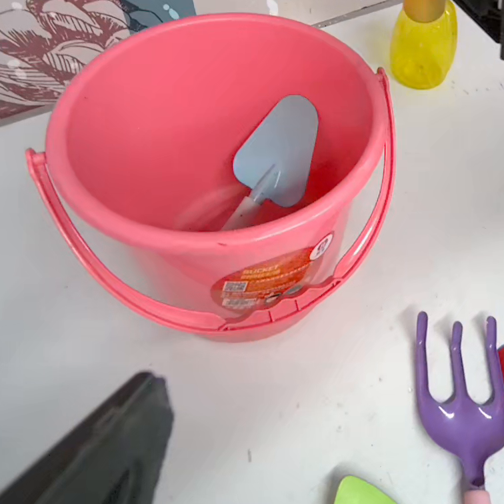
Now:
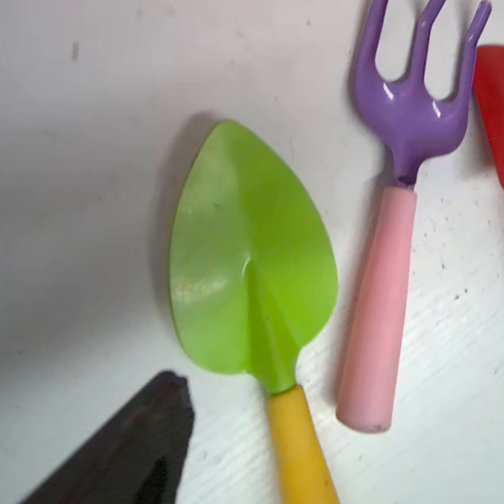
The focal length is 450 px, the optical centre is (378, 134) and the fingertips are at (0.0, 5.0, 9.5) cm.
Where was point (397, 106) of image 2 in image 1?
[455, 421]
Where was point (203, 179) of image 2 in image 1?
out of view
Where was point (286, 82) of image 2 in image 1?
[376, 429]
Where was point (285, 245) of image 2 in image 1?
out of view
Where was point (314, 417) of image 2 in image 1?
out of view
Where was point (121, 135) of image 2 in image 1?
out of view
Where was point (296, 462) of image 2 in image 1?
out of view
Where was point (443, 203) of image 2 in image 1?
out of view
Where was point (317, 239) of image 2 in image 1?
out of view
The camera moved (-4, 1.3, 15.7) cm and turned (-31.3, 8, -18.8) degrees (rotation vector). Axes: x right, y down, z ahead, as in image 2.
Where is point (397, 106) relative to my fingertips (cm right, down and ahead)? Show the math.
Same point in image 1: (455, 421)
Lens distortion: small, but non-square pixels can throw off triangulation
Depth by eye ≈ 24.4 cm
Right of the camera = (x − centre x) × depth / focal length = (397 − 378) × 24.4 / 450 = 1.0 cm
Down from the camera = (y − centre y) × depth / focal length = (106 − 134) × 24.4 / 450 = -1.5 cm
From the fingertips = (right, down, depth) − fingertips = (1.0, -1.5, 24.4) − (0.0, 5.0, 9.5) = (1.0, -6.5, 14.9) cm
Would the fingertips close on that exact spot? no
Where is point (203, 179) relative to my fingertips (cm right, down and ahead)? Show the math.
Same point in image 1: out of view, so can't triangulate
Depth by eye ≈ 19.4 cm
Right of the camera = (x − centre x) × depth / focal length = (203 − 378) × 19.4 / 450 = -7.5 cm
Down from the camera = (y − centre y) × depth / focal length = (179 − 134) × 19.4 / 450 = 1.9 cm
From the fingertips = (right, down, depth) − fingertips = (-7.5, 1.9, 19.4) − (0.0, 5.0, 9.5) = (-7.5, -3.1, 9.9) cm
Would the fingertips close on that exact spot? no
